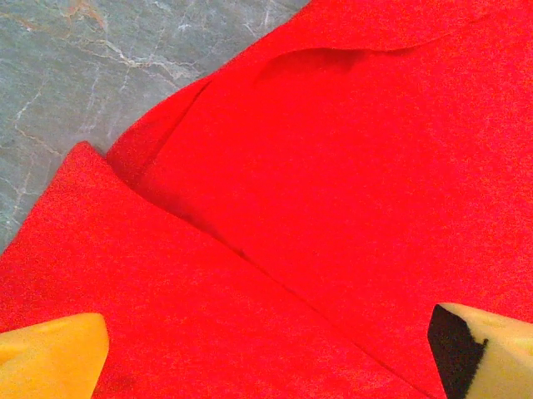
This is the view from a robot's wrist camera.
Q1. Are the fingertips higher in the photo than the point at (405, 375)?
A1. Yes.

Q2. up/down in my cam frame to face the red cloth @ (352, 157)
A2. Seen from the hand camera, aiming at the red cloth calls for a shift up.

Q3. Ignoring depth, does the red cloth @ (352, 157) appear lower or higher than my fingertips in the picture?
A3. The red cloth @ (352, 157) is higher in the picture.

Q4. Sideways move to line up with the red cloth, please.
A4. The arm's lateral step to align the jaws with the red cloth is 0.047 metres to the right.

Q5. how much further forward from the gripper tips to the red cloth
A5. Projected onto the approach axis, the distance from the fingertips to the red cloth comes to 0.104 metres.

